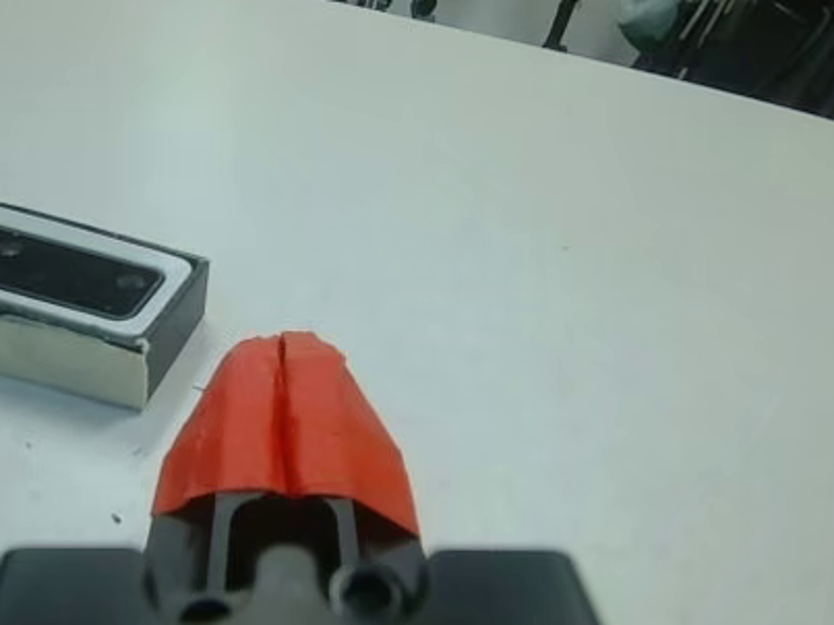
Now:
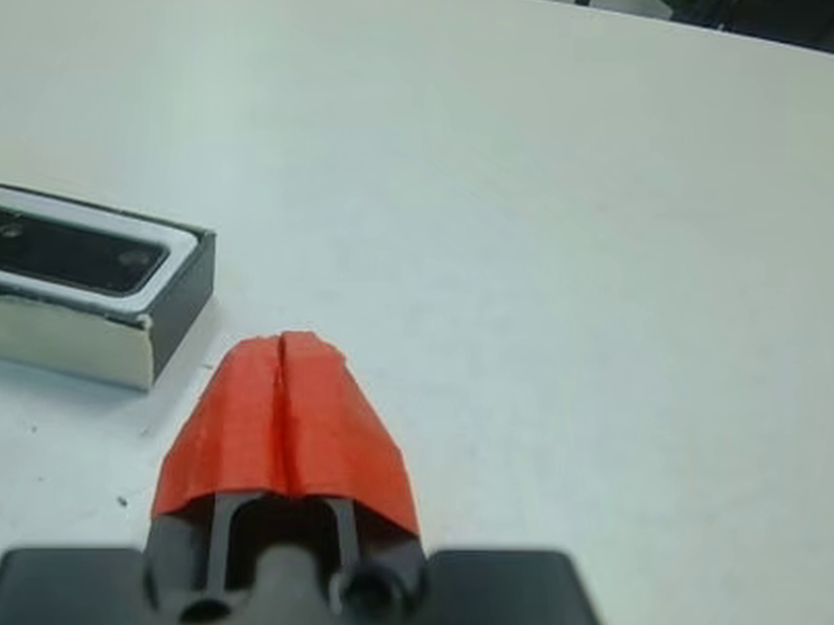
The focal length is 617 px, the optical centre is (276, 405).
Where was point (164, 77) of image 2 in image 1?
[155, 99]
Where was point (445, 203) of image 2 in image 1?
[425, 238]
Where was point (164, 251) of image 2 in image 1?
[160, 276]
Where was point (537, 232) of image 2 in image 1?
[510, 269]
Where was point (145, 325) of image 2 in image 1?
[143, 349]
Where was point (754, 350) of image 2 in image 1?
[707, 390]
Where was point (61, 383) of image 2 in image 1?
[55, 401]
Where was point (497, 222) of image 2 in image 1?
[473, 258]
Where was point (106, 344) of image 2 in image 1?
[103, 364]
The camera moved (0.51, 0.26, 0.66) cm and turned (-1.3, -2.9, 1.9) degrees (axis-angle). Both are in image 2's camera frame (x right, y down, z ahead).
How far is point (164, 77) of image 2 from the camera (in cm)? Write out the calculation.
In image 1: (155, 99)
Lens distortion: small
Corrected for the turn = (155, 99) rotated by (1.3, 2.9, -1.9) degrees = (176, 88)
Disparity in x = 176 - 164 = 12 px
Pixels from centre = 176 - 276 = -100 px
Depth = (focal length · move right - pixels from centre · move ahead) / disparity = (617 · 0.51 - (-100) · 0.66) / 12 = (314.67 - (-66)) / 12 = 380.67 / 12 = 31.7 cm
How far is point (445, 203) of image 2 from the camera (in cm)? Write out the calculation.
In image 1: (425, 238)
Lens distortion: small
Corrected for the turn = (425, 238) rotated by (1.3, 2.9, -1.9) degrees = (454, 215)
Disparity in y = 215 - 203 = 12 px
Pixels from centre = 215 - 405 = -190 px
Depth = (focal length · move down - pixels from centre · move ahead) / disparity = (617 · 0.26 - (-190) · 0.66) / 12 = (160.42 - (-125.4)) / 12 = 285.82 / 12 = 23.8 cm
